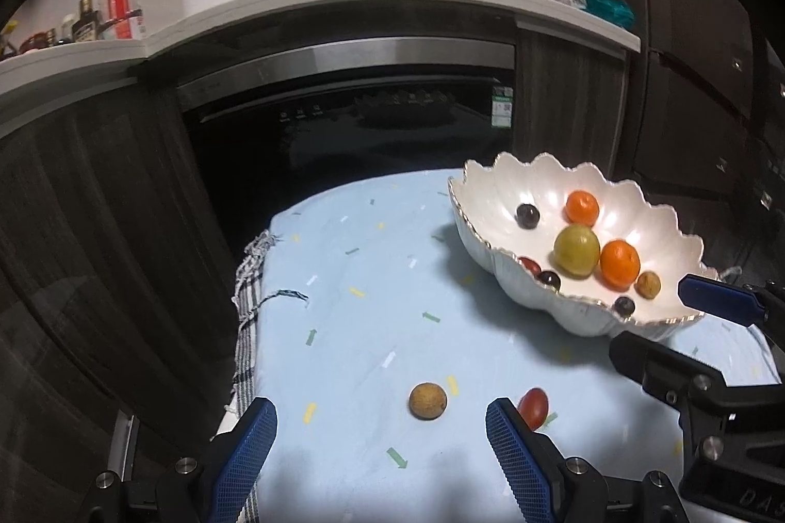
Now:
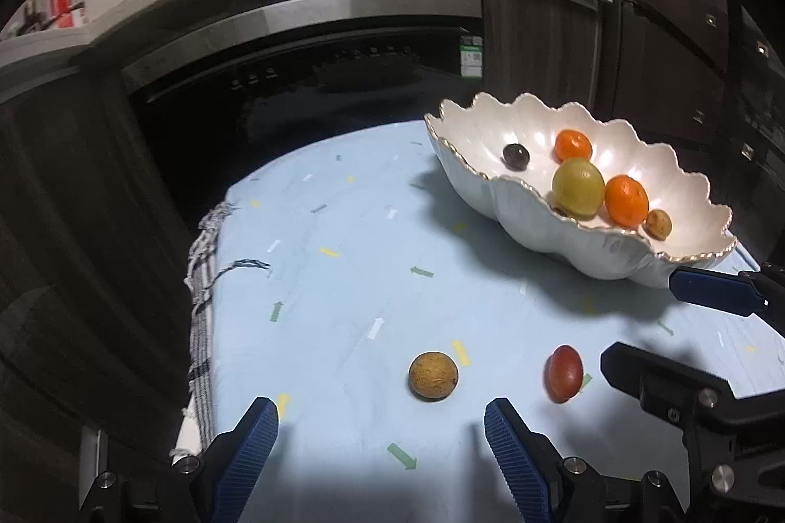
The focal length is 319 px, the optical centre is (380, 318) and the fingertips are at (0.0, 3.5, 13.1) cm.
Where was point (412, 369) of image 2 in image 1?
[412, 394]
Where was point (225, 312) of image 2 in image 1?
[268, 332]
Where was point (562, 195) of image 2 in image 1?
[560, 257]
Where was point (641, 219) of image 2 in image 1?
[631, 280]
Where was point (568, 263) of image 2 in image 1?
[553, 320]
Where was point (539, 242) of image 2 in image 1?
[529, 302]
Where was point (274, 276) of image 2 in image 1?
[310, 307]
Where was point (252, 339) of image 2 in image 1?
[289, 357]
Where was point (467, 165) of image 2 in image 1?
[475, 233]
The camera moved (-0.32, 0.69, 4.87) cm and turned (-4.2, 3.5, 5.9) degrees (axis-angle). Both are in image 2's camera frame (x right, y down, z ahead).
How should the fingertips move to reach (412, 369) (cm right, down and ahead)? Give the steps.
Match in image 1: (412, 394)
Lens distortion: too large to triangulate
Estimated depth ≈ 14.3 cm
Right of the camera = (x - centre x) × depth / focal length = (412 - 380) × 14.3 / 319 = 1.4 cm
Down from the camera = (y - centre y) × depth / focal length = (369 - 318) × 14.3 / 319 = 2.3 cm
From the fingertips = (right, down, depth) - fingertips = (1.4, 2.3, 14.3) - (0.0, 3.5, 13.1) = (1.4, -1.2, 1.2) cm
Is that point where the fingertips would close? no
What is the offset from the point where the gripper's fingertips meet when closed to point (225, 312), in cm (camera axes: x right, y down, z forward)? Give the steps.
Match in image 1: (268, 332)
Lens distortion: too large to triangulate
Estimated depth ≈ 18.7 cm
Right of the camera ≈ -9.9 cm
Down from the camera ≈ -0.4 cm
From the fingertips = (right, down, depth) - fingertips = (-9.9, -0.4, 18.7) - (0.0, 3.5, 13.1) = (-9.9, -3.9, 5.6) cm
Is that point where the fingertips would close? no
